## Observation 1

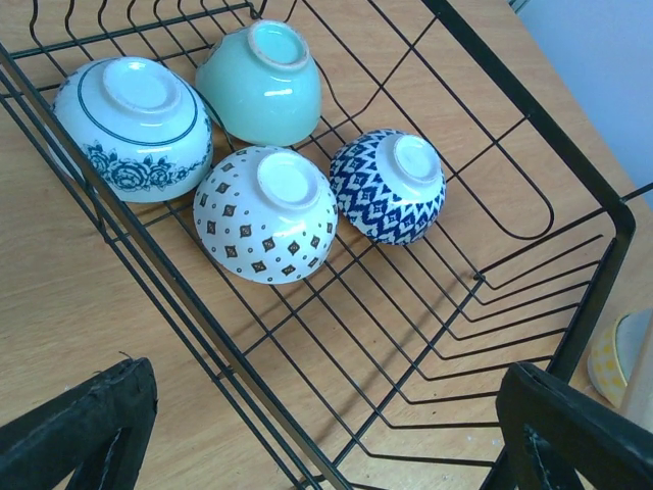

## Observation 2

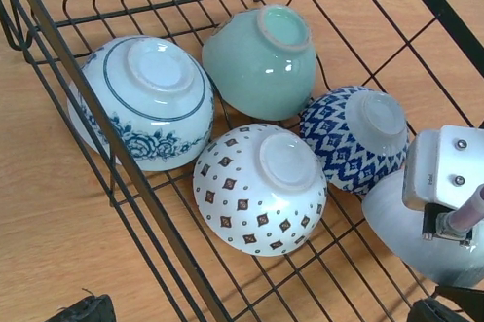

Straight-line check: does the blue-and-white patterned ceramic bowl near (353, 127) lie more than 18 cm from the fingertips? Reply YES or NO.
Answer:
YES.
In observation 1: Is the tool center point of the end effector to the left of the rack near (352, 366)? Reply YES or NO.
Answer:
YES.
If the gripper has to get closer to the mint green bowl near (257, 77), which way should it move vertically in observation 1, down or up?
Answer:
Up.
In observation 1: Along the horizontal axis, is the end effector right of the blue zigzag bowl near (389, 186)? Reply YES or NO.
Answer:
NO.
